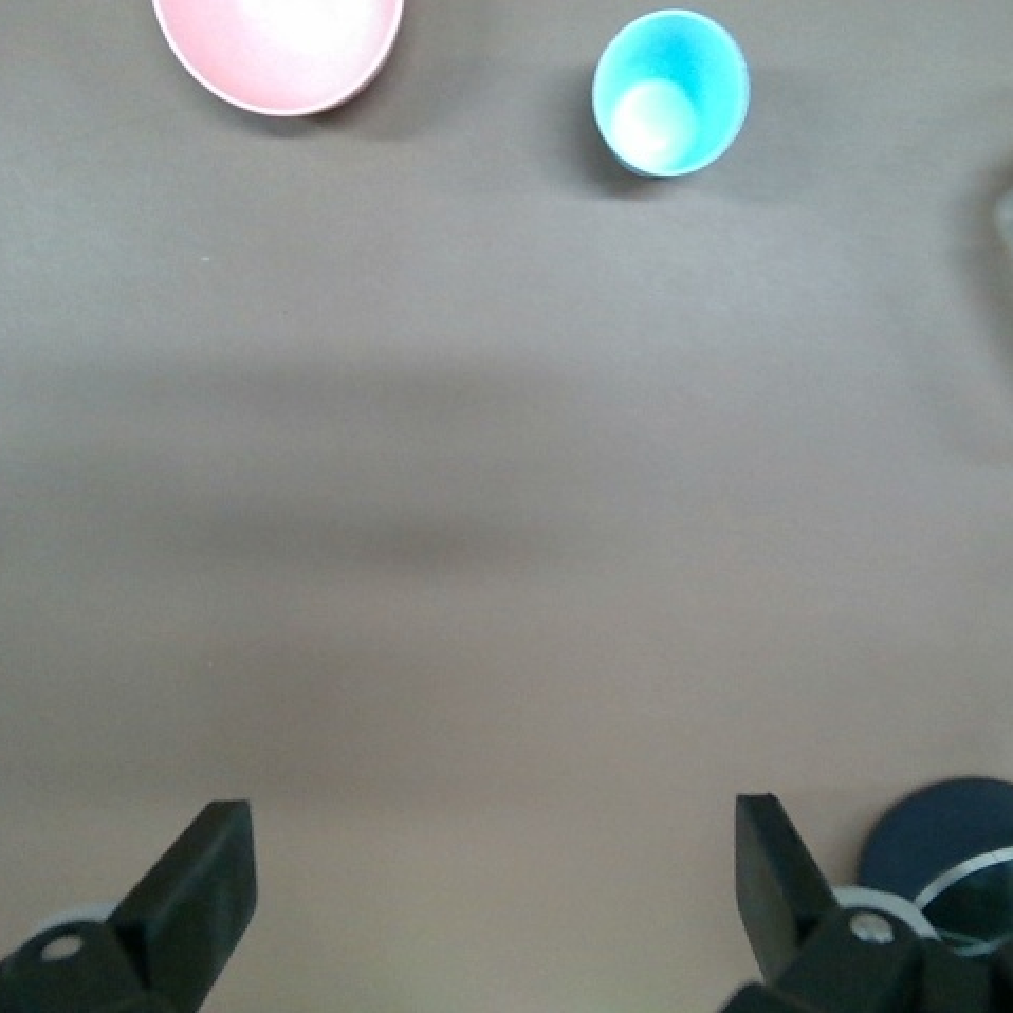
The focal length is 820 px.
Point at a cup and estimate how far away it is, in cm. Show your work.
Pixel: (671, 77)
Edge pixels: (593, 94), (747, 94)
Apparent span = 747 − 593 = 154 px
True span ≈ 8.3 cm
Depth = focal length × true span / apparent span = 820 × 8.3 / 154 = 44.2 cm
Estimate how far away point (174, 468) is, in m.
0.55
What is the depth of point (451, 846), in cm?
61.4
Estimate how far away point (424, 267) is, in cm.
51.1
